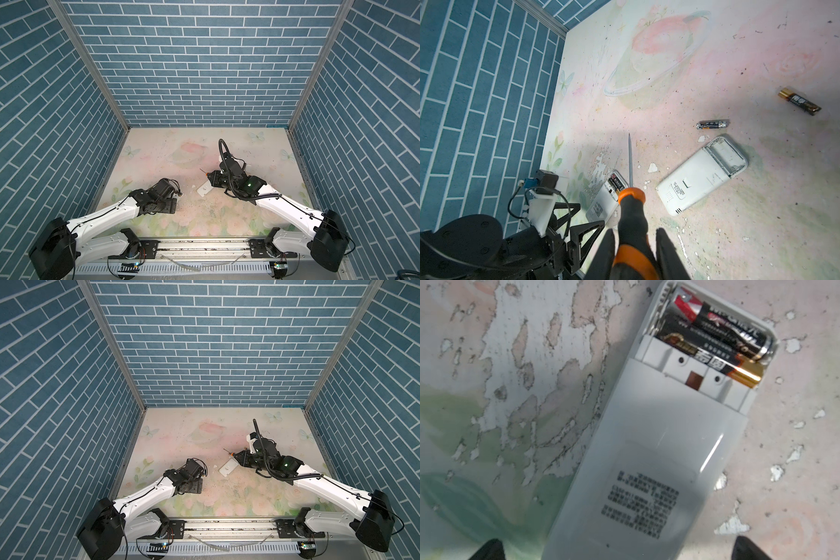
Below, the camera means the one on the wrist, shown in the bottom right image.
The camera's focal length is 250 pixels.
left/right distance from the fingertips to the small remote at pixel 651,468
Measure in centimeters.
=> Best guess: 1.5 cm to the right.
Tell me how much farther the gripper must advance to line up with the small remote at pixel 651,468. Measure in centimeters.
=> Roughly 1.5 cm ahead of the tips.
